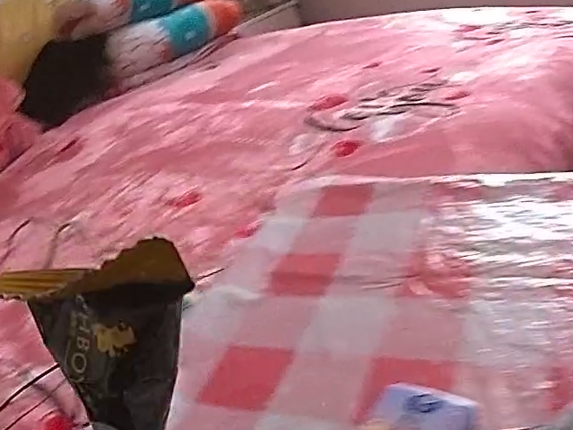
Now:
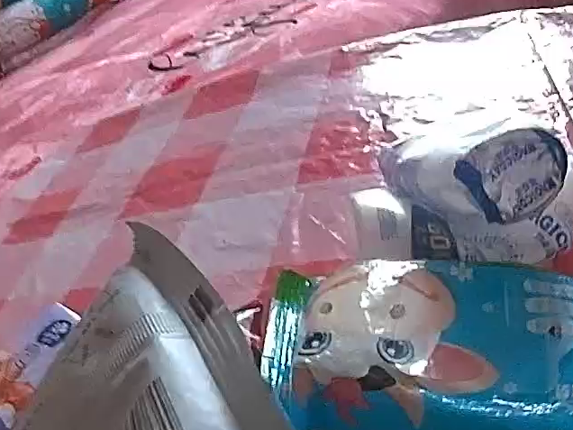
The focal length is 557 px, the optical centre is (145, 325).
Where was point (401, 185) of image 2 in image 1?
out of view
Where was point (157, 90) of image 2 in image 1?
[323, 149]
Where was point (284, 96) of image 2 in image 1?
[516, 213]
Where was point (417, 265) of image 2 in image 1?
out of view
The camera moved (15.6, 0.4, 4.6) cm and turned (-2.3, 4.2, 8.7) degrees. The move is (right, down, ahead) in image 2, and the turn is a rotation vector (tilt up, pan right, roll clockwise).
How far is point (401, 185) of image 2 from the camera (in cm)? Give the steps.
Match in image 1: out of view, so can't triangulate
Depth ≈ 16.0 cm
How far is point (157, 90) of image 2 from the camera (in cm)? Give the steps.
Match in image 1: (323, 149)
Lens distortion: too large to triangulate
Depth ≈ 76.8 cm
